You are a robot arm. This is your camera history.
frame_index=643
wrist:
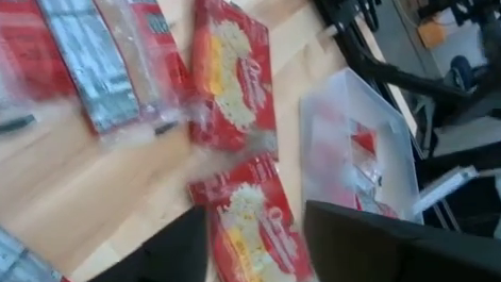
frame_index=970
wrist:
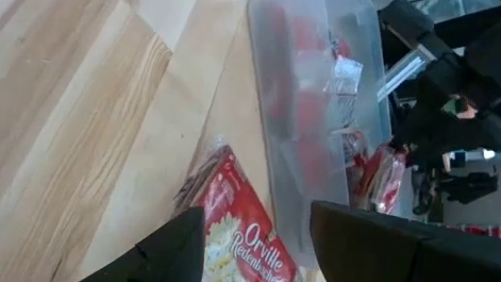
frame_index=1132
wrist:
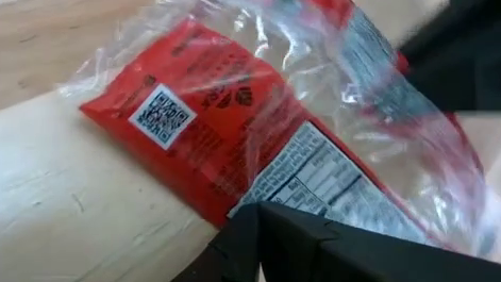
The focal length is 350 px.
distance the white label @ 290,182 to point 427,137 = 7 centimetres
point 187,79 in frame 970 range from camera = 23 centimetres
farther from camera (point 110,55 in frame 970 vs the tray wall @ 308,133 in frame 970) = the tray wall @ 308,133 in frame 970
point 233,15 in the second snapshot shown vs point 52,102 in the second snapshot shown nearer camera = point 52,102 in the second snapshot shown
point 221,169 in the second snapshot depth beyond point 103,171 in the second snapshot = 5 centimetres
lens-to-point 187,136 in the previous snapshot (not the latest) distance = 22 centimetres
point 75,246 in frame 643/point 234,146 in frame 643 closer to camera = point 75,246 in frame 643
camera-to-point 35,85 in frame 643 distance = 21 centimetres
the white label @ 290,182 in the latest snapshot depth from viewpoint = 12 centimetres
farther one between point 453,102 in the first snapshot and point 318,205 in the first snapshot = point 453,102 in the first snapshot
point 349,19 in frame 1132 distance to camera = 14 centimetres
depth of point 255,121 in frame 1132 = 11 centimetres
